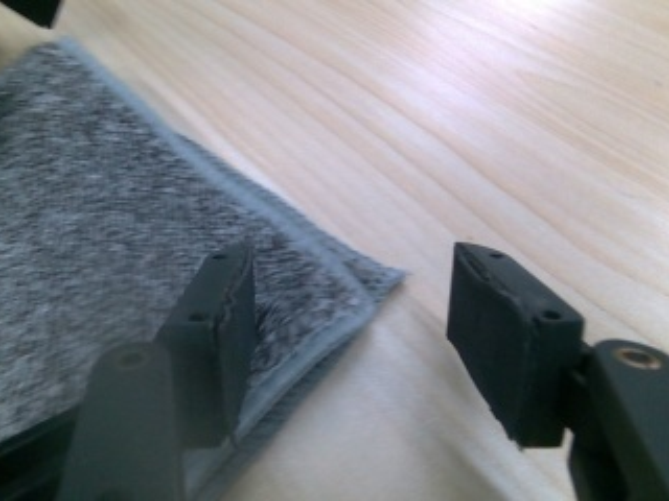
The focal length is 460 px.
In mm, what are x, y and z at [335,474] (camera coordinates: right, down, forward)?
(0, 50, 101)

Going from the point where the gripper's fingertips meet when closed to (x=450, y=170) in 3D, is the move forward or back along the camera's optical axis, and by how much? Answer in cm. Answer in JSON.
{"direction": "forward", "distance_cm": 3.7}

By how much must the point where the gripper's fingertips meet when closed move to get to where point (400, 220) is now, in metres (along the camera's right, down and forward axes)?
(0.016, -0.016, 0.026)

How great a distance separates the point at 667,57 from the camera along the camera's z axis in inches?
7.14

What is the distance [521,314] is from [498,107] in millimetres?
115

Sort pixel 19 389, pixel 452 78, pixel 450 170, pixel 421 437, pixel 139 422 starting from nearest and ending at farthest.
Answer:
pixel 139 422 → pixel 19 389 → pixel 421 437 → pixel 450 170 → pixel 452 78

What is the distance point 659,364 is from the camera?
0.07 meters

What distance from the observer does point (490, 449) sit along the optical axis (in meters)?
0.10

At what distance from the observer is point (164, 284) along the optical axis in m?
0.10

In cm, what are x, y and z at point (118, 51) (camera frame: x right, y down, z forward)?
(-8.8, -8.1, 18.0)

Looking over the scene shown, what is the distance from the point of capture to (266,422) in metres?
0.11

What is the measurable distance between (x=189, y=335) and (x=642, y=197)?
0.14m

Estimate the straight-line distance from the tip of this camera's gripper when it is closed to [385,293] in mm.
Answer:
16

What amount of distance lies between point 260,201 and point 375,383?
0.06 m

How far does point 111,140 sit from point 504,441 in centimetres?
13.0

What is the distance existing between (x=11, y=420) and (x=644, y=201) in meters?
0.17

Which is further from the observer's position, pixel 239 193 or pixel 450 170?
pixel 450 170

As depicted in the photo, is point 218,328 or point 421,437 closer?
point 218,328

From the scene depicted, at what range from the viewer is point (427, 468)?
4.03 inches

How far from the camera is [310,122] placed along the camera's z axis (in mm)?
160

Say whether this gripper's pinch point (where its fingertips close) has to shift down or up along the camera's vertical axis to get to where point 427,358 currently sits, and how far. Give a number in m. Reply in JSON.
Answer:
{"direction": "down", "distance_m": 0.021}

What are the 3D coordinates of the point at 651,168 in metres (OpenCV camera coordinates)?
(0.102, -0.027, 0.151)

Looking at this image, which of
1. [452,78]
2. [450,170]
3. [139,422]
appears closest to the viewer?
[139,422]

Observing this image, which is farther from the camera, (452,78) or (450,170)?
(452,78)

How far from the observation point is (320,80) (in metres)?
0.17

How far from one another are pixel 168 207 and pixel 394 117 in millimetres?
88

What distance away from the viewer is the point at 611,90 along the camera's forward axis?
0.560 ft
